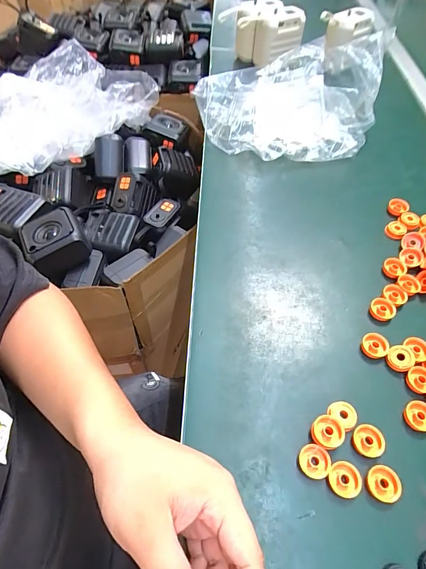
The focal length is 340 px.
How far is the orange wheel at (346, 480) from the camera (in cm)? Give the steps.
Edge pixels: (344, 461), (344, 499)
True span ≈ 3.1 cm
Apparent span = 499 − 461 = 38 px
Depth = focal length × true span ÷ apparent span = 340 × 3.1 ÷ 38 = 27.7 cm
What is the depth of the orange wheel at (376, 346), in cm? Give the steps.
Edge pixels: (360, 346), (389, 346)
True span ≈ 3.0 cm
Apparent span = 389 − 360 = 29 px
Depth = focal length × true span ÷ apparent span = 340 × 3.0 ÷ 29 = 35.2 cm
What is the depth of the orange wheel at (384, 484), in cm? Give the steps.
Edge pixels: (384, 465), (384, 503)
True span ≈ 3.1 cm
Apparent span = 503 − 465 = 38 px
Depth = focal length × true span ÷ apparent span = 340 × 3.1 ÷ 38 = 27.7 cm
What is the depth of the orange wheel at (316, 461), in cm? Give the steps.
Edge pixels: (314, 443), (314, 480)
True span ≈ 3.1 cm
Apparent span = 480 − 443 = 37 px
Depth = focal length × true span ÷ apparent span = 340 × 3.1 ÷ 37 = 28.5 cm
